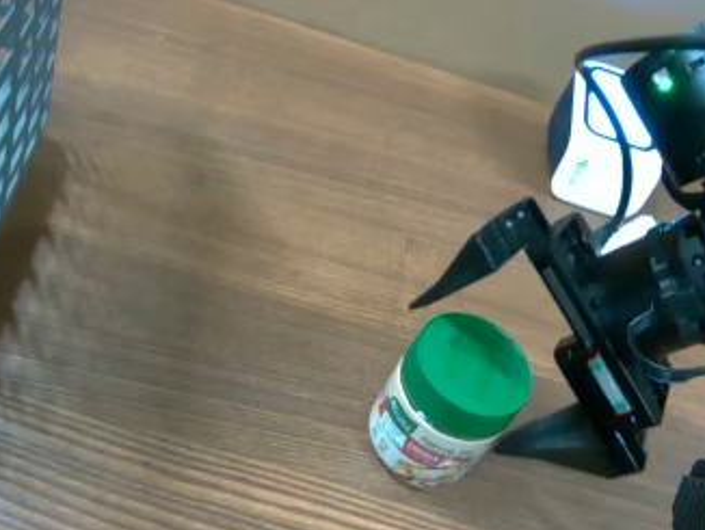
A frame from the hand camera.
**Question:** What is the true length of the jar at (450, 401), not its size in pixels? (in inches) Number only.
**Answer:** 4.0

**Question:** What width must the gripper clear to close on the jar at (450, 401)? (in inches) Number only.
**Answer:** 2.4

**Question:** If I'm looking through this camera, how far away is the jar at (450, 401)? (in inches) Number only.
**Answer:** 13.8

